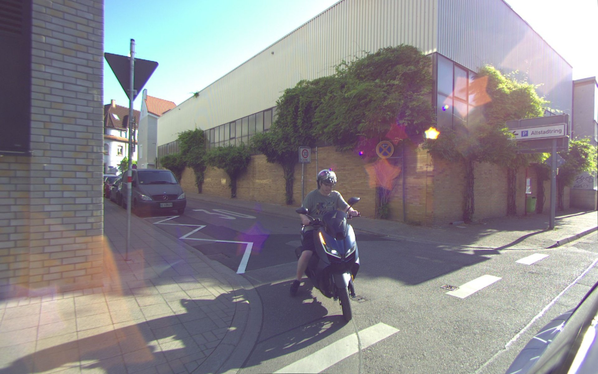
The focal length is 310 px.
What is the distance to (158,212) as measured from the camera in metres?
13.3

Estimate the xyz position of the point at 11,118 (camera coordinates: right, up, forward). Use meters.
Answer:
(-3.40, 0.75, 3.70)

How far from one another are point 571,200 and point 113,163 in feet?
205

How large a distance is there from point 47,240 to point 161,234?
4080 millimetres

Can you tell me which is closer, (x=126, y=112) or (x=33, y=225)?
(x=33, y=225)

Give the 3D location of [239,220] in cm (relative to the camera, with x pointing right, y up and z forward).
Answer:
(-199, -126, 1102)

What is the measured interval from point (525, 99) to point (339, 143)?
7.64 metres

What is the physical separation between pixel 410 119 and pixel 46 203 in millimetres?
9278

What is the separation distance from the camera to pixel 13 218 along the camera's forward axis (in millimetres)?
3624

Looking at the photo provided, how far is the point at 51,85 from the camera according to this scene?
376 centimetres

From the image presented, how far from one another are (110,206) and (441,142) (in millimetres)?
13989

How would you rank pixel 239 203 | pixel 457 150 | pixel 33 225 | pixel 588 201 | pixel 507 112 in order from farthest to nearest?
1. pixel 588 201
2. pixel 239 203
3. pixel 507 112
4. pixel 457 150
5. pixel 33 225

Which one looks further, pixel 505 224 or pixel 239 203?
pixel 239 203

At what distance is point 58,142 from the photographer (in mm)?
3798

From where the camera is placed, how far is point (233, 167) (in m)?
19.6

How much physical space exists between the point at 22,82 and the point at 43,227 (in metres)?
1.72

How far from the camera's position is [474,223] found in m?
10.4

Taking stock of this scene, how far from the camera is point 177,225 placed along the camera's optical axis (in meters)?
9.81

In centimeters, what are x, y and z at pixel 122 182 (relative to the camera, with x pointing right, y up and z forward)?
(-804, 3, 1442)

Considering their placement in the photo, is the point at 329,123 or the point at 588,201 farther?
the point at 588,201

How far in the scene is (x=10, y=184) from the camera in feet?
11.8

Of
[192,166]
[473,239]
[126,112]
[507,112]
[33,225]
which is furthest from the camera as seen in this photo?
[126,112]

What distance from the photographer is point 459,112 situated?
35.6 ft
